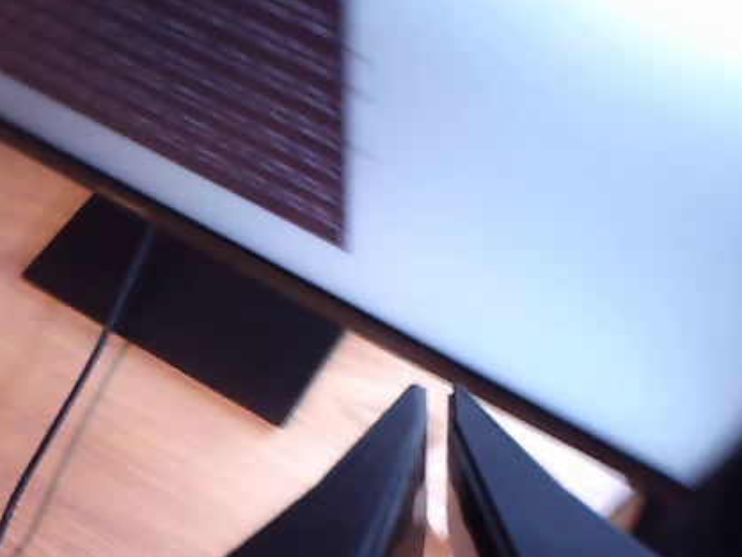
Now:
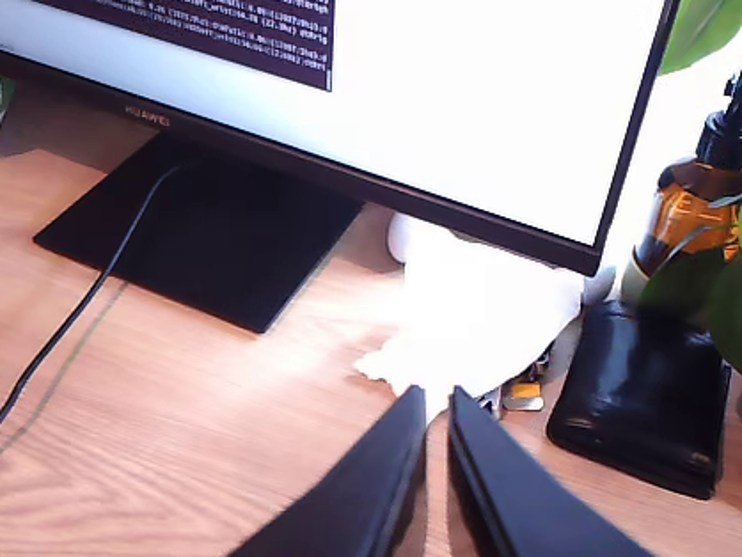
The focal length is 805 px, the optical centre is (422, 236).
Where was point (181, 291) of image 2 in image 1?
[190, 362]
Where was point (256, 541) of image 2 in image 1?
on the gripper
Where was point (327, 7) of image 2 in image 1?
[340, 176]
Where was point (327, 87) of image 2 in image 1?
[343, 247]
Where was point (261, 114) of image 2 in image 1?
[263, 241]
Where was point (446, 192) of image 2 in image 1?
[498, 378]
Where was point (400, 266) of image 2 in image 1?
hidden
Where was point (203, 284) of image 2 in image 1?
[215, 351]
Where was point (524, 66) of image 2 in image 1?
[618, 315]
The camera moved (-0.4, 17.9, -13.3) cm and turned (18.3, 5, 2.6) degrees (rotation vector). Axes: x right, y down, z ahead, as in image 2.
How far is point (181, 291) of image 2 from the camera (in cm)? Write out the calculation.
In image 1: (190, 362)
Lens distortion: small
Without the rotation = (190, 362) rotated by (-18.3, -5, -2.6) degrees = (93, 673)
Parallax in y = 673 - 291 = 382 px
Pixels from centre = 673 - 236 = 437 px
Depth = (focal length * move down - pixels from centre * move ahead) / parallax = (805 * 17.9 - 437 * (-13.3)) / 382 = (14409.5 - (-5812.1)) / 382 = 20221.6 / 382 = 52.9 cm
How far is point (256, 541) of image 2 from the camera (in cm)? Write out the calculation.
In image 1: it moves with the camera, so can't triangulate
Depth ≈ 8.4 cm
